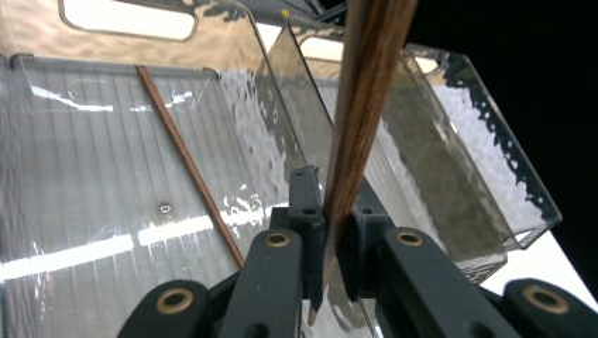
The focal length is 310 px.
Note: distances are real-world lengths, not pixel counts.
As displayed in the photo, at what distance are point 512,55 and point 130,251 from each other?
3.952 feet

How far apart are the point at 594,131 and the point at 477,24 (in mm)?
503

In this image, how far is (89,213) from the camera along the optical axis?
0.19m

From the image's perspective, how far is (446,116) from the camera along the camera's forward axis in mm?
342

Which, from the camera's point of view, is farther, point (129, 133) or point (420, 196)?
point (420, 196)

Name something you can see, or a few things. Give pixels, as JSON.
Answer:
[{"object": "dark wooden chopstick", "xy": [360, 120]}, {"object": "clear ribbed bin", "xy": [85, 211]}]

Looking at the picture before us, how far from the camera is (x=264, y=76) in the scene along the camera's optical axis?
0.757 ft

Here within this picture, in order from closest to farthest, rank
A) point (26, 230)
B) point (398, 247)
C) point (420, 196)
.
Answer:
point (398, 247) → point (26, 230) → point (420, 196)

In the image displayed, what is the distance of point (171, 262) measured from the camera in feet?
0.67

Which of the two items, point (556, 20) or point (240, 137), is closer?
point (240, 137)

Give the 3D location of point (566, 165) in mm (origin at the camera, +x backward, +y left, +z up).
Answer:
(-875, -771, 11)

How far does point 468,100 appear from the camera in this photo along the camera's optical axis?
460mm

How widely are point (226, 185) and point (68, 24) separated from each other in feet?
0.51

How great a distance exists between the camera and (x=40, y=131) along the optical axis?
196mm

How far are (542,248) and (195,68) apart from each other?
0.57 m

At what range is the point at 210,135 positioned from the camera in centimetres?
26.2

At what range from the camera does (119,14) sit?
21.5cm

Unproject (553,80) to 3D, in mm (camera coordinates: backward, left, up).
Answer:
(-909, -764, 265)
